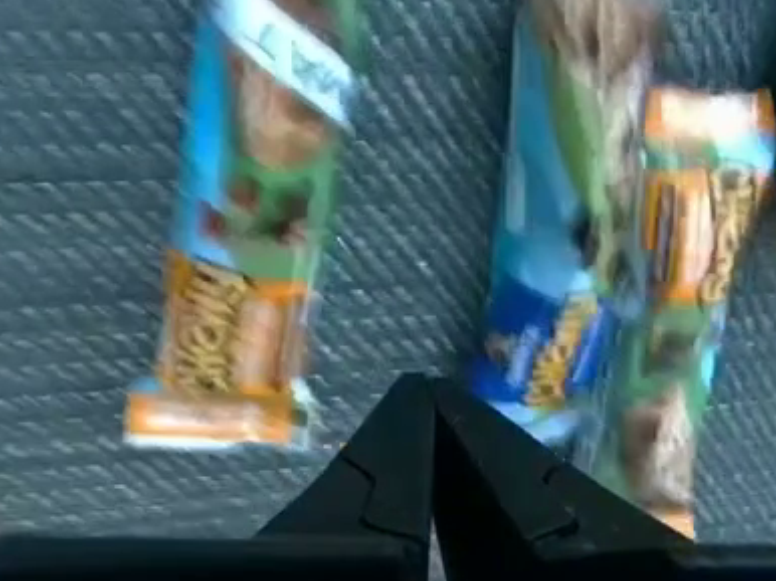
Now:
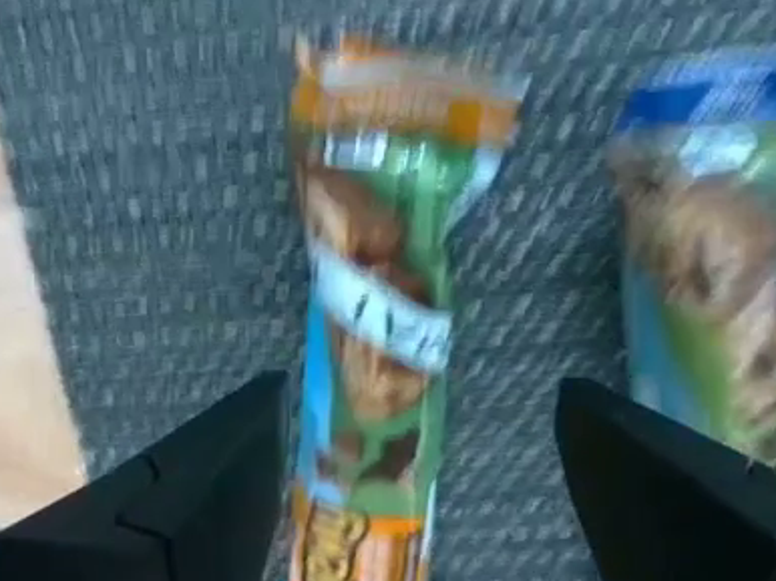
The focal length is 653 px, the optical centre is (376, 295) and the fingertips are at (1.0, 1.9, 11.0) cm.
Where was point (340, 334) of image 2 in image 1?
[239, 62]
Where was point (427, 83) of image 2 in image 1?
out of view
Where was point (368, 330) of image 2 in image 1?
[270, 60]
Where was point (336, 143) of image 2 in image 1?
out of view
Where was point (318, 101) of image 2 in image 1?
out of view
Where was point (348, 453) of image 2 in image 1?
[239, 204]
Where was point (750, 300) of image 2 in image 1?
[625, 74]
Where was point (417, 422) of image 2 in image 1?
[310, 179]
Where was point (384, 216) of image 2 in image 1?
out of view
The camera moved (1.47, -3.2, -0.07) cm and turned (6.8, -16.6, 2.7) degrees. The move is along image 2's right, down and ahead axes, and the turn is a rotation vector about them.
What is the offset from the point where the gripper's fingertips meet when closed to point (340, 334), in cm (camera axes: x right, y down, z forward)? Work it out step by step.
Same point in image 1: (239, 62)
Lens distortion: small
Without the rotation = (239, 62) rotated by (-6.8, 16.6, -2.7) degrees = (423, 152)
Shift in y = 152 - 334 = -182 px
Pixels from centre = 152 - 295 = -143 px
Depth = (focal length * move down - pixels from centre * move ahead) / shift = (653 * (-3.2) - (-143) * (-0.07)) / (-182) = (-2089.6 - 10.01) / (-182) = -2099.61 / (-182) = 11.5 cm
Right of the camera = (x - centre x) * depth / focal length = (340 - 376) * 11.5 / 653 = -0.6 cm
Down from the camera = (y - centre y) * depth / focal length = (334 - 295) * 11.5 / 653 = 0.7 cm
Offset = (right, down, depth) - fingertips = (-0.6, 0.7, 11.5) - (1.0, 1.9, 11.0) = (-1.6, -1.2, 0.5) cm
Would closing now pinch that exact spot? maybe
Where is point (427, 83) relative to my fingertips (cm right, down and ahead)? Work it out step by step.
Same point in image 1: out of view, so can't triangulate
Depth ≈ 11.4 cm
Right of the camera = (x - centre x) * depth / focal length = (427 - 376) * 11.4 / 653 = 0.9 cm
Down from the camera = (y - centre y) * depth / focal length = (83 - 295) * 11.4 / 653 = -3.7 cm
Offset = (right, down, depth) - fingertips = (0.9, -3.7, 11.4) - (1.0, 1.9, 11.0) = (-0.1, -5.6, 0.4) cm
Would closing now pinch that exact spot? no
